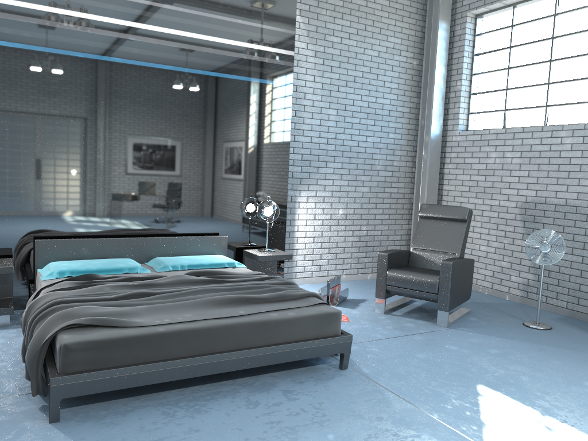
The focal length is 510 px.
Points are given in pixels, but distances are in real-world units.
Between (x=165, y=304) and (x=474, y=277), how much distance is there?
439 centimetres

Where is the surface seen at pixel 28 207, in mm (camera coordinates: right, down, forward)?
(-2387, -116, 4578)

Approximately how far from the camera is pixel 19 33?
4403 mm

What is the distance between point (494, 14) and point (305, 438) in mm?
5806

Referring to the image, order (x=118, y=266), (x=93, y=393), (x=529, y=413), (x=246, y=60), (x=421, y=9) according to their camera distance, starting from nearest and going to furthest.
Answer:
(x=93, y=393)
(x=529, y=413)
(x=118, y=266)
(x=246, y=60)
(x=421, y=9)

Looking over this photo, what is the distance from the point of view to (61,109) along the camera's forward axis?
4.63 m

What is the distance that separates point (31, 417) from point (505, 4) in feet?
20.9

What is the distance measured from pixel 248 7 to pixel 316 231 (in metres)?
2.67

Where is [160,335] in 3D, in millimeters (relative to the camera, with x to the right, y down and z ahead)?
(-768, 659, 2930)

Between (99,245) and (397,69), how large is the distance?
4.32 m

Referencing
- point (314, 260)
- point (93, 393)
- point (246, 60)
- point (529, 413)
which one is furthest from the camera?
point (314, 260)

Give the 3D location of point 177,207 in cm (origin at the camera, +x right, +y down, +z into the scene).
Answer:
(-120, -14, 525)

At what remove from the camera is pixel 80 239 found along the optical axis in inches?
185

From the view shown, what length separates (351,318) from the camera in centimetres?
489

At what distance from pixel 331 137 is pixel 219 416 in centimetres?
413

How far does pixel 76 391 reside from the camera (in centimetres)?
268

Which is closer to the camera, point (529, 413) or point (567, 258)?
point (529, 413)

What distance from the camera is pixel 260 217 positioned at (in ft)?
17.9

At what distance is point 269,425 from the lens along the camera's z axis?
276cm

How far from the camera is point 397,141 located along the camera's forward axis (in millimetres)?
6791

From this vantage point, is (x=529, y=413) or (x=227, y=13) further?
(x=227, y=13)

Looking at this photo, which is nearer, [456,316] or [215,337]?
[215,337]

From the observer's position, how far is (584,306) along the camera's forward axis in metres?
5.20
